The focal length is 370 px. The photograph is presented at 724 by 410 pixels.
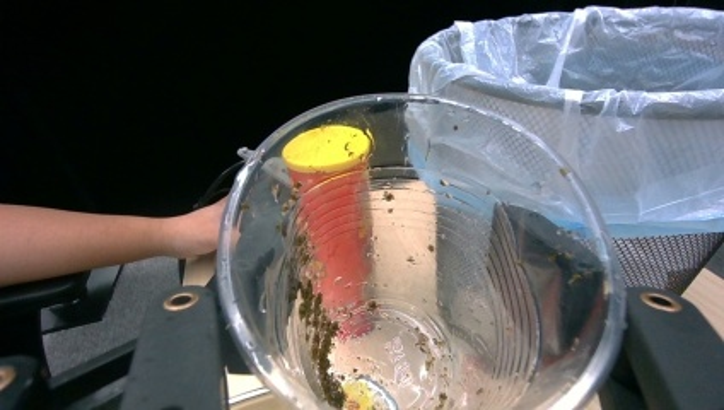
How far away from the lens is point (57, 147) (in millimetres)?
783

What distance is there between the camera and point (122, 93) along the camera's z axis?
78.0 centimetres

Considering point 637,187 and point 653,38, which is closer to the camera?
point 637,187

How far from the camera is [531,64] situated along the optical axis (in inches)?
13.44

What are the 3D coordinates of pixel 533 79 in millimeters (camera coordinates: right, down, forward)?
(160, -116, 343)

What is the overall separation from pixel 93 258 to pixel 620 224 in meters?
0.51

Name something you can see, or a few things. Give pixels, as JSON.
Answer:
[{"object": "dirty clear plastic cup", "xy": [417, 257]}]

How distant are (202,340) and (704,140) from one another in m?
0.21

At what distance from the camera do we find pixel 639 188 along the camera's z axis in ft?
0.58

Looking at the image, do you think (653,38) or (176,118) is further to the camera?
(176,118)

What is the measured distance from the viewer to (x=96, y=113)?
2.564 ft

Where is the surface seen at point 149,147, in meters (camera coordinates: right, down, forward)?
(-0.495, -0.133, 0.863)

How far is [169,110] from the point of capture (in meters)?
0.83

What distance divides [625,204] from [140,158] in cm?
95.0

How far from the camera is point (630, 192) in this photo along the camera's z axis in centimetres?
17.8

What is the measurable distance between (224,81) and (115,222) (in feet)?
1.67

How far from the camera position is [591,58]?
1.096ft
